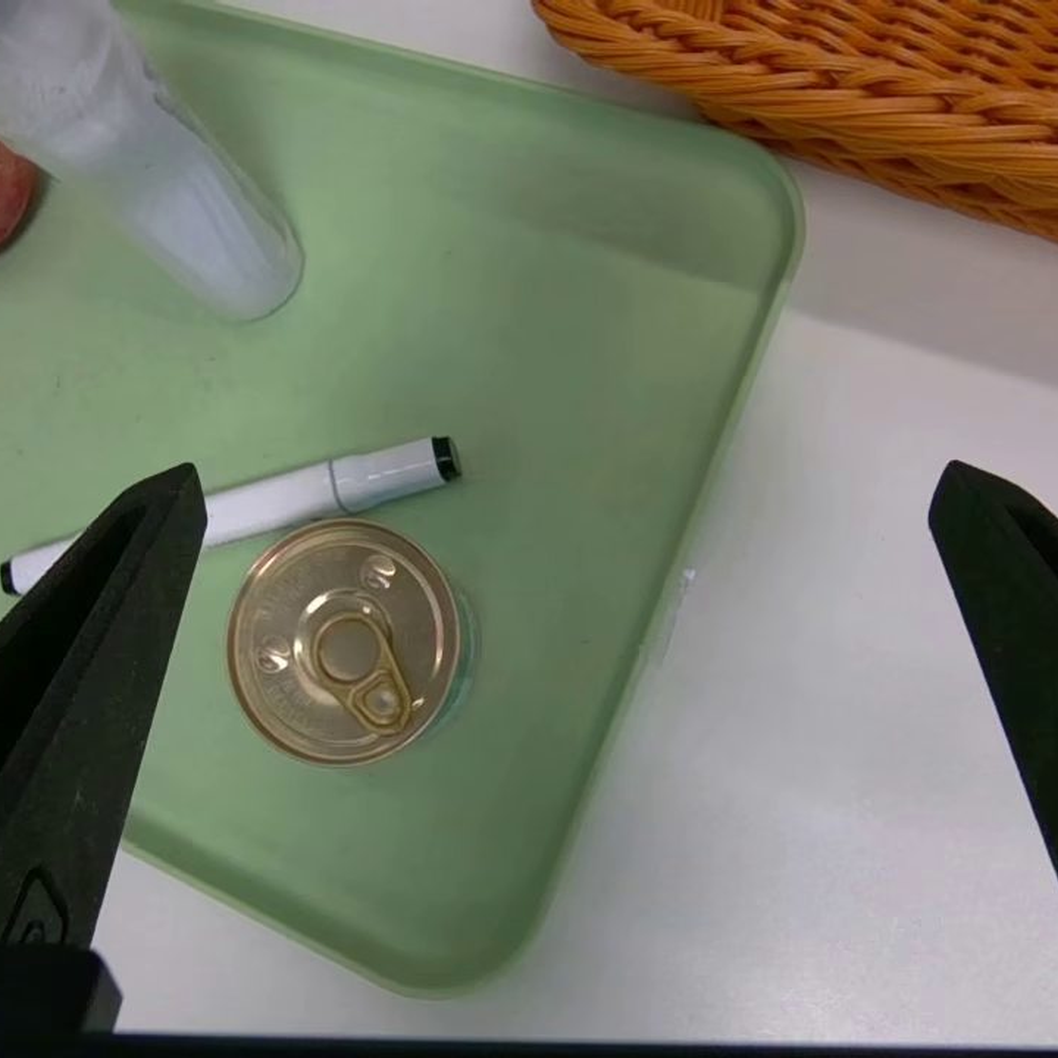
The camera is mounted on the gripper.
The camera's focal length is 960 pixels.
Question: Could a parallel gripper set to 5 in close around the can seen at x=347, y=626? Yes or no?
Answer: Yes

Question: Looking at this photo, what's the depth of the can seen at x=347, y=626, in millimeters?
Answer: 260 mm, roughly.

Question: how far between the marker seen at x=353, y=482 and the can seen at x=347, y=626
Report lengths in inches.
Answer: It's about 1.9 in.

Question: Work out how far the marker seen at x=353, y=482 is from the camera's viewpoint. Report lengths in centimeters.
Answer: The depth is 28.6 cm.

